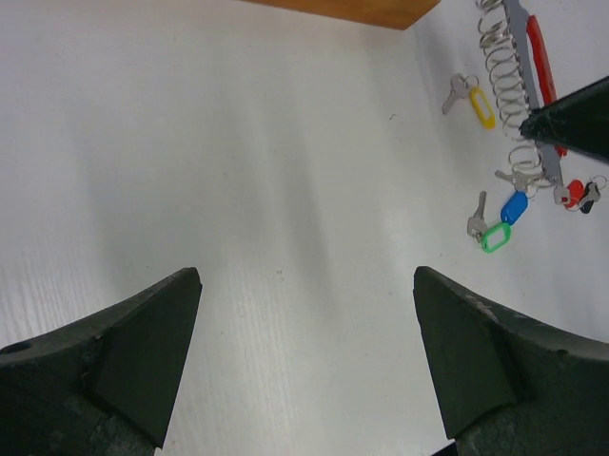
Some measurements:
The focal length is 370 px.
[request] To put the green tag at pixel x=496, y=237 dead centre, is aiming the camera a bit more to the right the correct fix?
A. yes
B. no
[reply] A. yes
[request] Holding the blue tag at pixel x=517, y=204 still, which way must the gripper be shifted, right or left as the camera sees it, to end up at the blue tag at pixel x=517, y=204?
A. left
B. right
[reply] B. right
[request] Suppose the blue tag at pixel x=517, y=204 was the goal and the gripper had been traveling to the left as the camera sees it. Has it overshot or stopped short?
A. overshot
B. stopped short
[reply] A. overshot
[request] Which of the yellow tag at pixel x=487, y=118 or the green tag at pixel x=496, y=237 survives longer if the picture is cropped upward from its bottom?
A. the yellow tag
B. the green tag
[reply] A. the yellow tag
